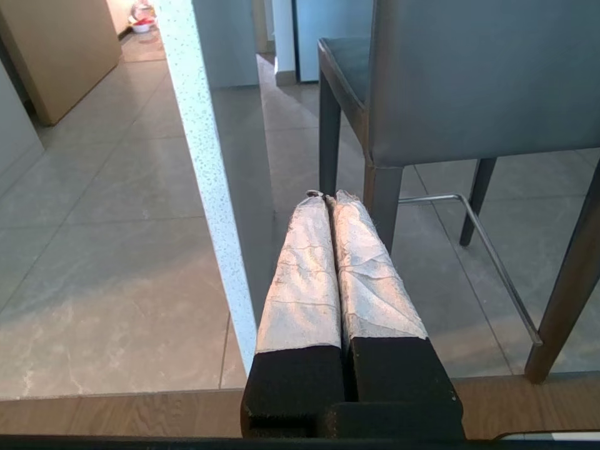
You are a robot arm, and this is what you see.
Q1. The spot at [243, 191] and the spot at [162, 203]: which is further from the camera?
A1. the spot at [162, 203]

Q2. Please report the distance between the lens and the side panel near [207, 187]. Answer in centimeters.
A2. 55.0 cm

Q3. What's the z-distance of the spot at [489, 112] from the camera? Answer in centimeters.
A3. 45.0 cm

